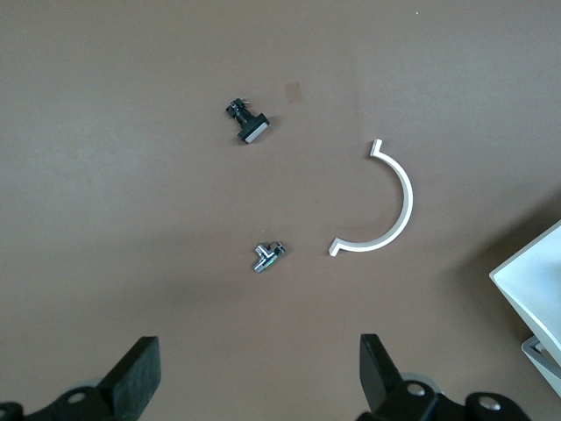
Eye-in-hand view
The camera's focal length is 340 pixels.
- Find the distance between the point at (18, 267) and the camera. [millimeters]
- 589 mm
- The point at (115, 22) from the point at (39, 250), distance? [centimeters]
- 40.0 cm
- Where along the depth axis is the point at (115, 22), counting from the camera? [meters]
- 0.523 m
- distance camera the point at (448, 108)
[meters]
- 0.522 m
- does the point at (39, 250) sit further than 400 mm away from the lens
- Yes
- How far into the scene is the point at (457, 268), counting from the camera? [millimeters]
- 558 mm
